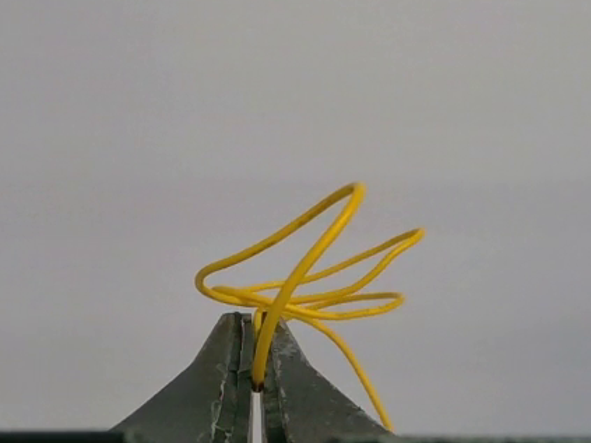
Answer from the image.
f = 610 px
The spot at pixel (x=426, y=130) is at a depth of 48.9 centimeters.
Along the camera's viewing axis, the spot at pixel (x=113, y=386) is 54.6 centimeters out.
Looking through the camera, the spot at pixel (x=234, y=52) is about 43.8 centimeters away.
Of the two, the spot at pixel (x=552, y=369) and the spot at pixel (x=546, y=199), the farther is the spot at pixel (x=552, y=369).
